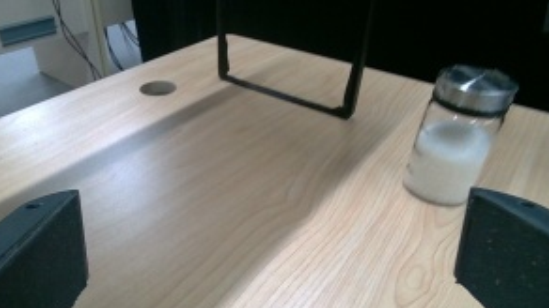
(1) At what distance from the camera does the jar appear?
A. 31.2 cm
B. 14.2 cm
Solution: A. 31.2 cm
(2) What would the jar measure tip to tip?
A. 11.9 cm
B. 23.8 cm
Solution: A. 11.9 cm
